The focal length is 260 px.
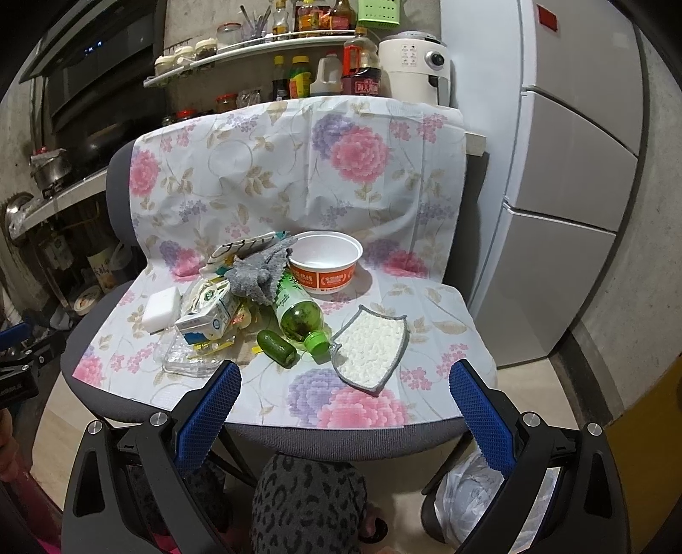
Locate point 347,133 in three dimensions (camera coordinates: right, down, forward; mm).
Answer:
(8, -298, 435)

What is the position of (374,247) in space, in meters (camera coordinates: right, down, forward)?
(0.065, -0.090, 0.546)

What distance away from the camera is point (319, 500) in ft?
0.81

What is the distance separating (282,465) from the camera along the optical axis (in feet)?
0.95

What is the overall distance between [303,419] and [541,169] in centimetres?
61.7

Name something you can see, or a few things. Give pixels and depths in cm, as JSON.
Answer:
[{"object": "chair seat", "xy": [341, 439], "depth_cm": 27.7}]

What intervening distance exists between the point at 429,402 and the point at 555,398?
860 mm

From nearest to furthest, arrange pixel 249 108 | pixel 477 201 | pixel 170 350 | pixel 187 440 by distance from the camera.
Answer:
pixel 187 440, pixel 170 350, pixel 249 108, pixel 477 201

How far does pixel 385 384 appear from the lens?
0.33 m

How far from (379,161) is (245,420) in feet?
1.58

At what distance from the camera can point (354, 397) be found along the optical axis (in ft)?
1.03

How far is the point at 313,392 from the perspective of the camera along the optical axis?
1.055ft

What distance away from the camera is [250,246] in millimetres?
441

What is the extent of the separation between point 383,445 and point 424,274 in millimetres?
392

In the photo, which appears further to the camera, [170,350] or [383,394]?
[170,350]

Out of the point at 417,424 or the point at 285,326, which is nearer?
the point at 417,424

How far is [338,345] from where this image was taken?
34.3 centimetres

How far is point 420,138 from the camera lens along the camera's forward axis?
1.396 feet
